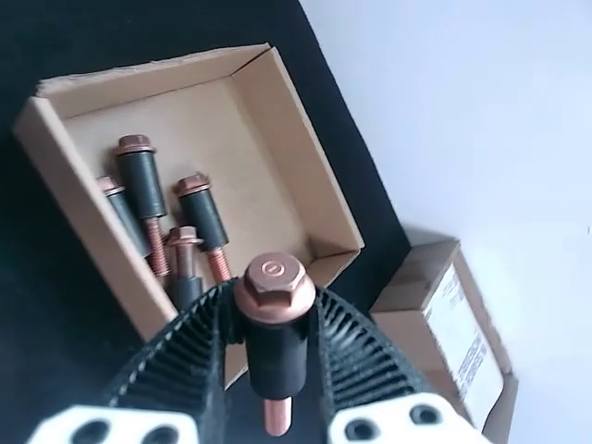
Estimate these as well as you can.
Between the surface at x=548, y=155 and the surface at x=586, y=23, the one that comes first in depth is the surface at x=586, y=23.
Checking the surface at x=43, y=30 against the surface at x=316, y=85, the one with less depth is the surface at x=43, y=30.
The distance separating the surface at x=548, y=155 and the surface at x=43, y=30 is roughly 16.1 in.
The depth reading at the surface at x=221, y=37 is 13.0 in.
